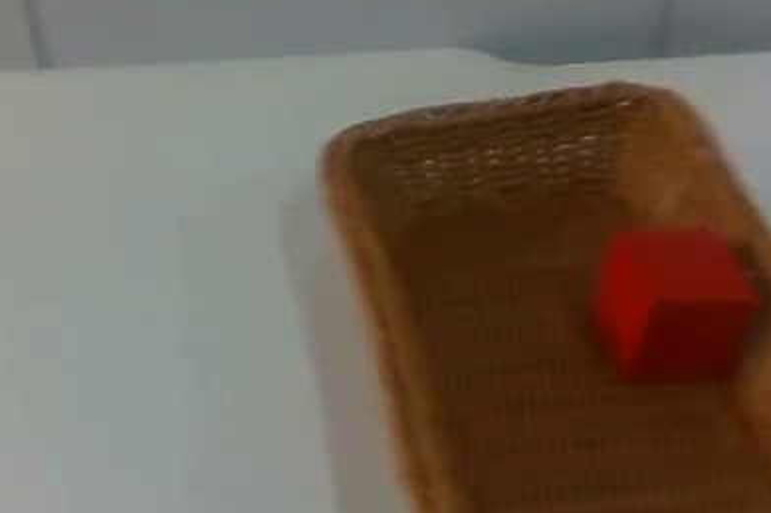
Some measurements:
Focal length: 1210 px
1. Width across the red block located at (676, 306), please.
7.6 centimeters
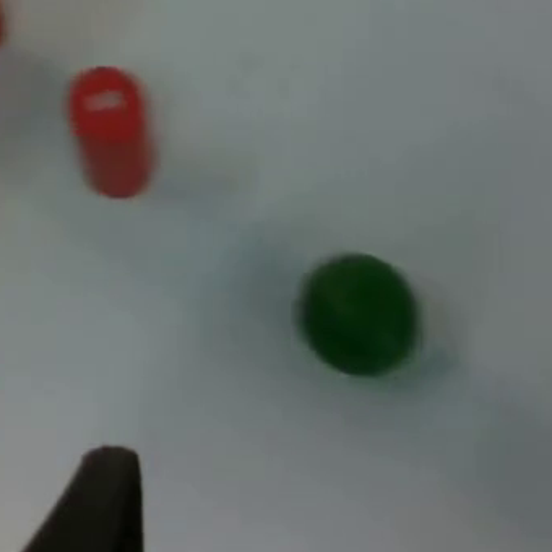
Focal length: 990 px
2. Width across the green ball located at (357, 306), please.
4.5 centimeters
